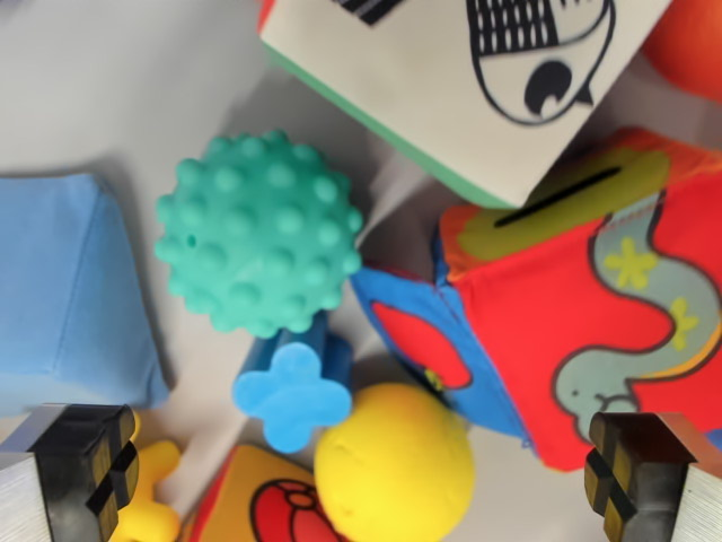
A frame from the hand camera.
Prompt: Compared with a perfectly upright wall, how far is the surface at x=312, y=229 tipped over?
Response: About 47°.

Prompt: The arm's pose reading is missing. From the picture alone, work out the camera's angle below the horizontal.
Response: About 73°.

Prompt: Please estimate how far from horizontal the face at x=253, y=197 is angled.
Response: About 40°.

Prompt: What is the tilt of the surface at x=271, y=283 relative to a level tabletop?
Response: About 20°.

